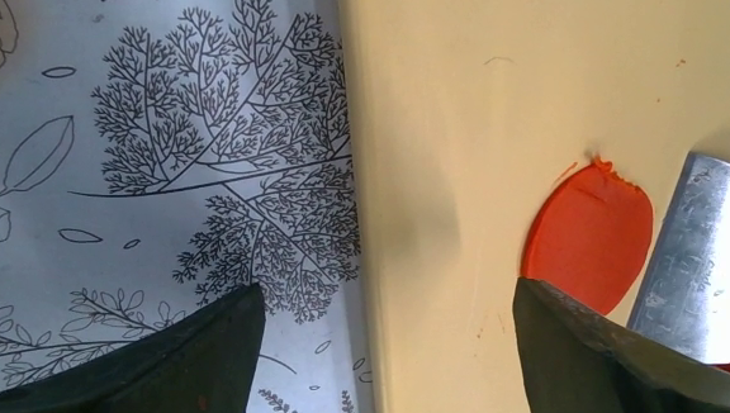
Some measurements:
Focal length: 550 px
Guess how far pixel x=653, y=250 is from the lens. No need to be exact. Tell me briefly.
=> Depth: 215 mm.
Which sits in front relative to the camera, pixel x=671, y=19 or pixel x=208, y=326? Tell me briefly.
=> Pixel x=208, y=326, it seems.
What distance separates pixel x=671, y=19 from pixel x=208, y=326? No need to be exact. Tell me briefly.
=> Straight line: 175 mm.
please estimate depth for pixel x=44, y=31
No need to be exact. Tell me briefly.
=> 115 mm from the camera.
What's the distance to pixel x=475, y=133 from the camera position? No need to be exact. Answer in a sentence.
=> It's about 163 mm away.
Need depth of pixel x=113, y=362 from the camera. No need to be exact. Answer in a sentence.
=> I'd estimate 87 mm.
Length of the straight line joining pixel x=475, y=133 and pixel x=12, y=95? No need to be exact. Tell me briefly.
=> Approximately 116 mm.
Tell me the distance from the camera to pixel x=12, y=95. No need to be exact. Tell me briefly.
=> 117 mm.
